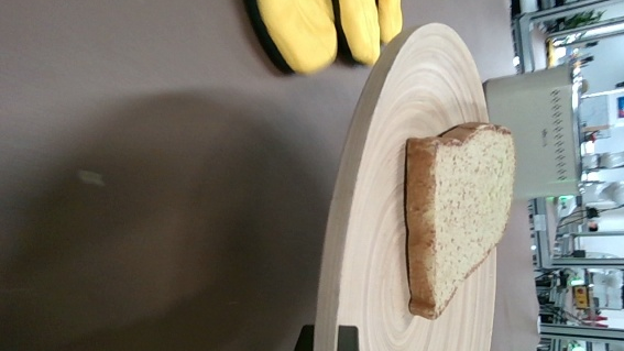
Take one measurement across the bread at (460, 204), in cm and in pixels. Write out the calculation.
Physical size ≈ 10.3 cm
Endpoints: (460, 125), (460, 284)
Size in the image = 284 - 125 = 159 px
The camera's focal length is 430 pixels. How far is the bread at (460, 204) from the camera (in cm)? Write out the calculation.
Distance from the camera = focal length * physical size / size in the image = 430 * 10.3 / 159 = 27.9 cm
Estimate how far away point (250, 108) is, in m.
0.273
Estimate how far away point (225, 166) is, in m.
0.250
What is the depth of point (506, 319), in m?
1.000
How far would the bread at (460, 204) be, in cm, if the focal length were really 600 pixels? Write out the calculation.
Distance from the camera = focal length * physical size / size in the image = 600 * 10.3 / 159 = 38.9 cm
